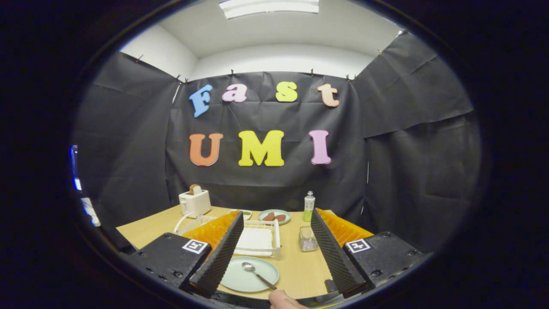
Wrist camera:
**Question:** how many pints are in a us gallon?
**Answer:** there are 8 pints in a us gallon.

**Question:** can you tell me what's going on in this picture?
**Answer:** a fisheye view shows a two-jawed gripper over a wooden table with a toaster, plates, a spoon and a bottle, in front of black sheeting with big colorful letters on it.

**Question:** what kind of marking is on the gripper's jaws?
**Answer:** each side has a small black and white square marker on it.

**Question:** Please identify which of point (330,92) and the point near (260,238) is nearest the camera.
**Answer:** The point near (260,238)

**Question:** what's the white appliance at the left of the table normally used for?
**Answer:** it's a toaster, so it's for browning slices of bread.

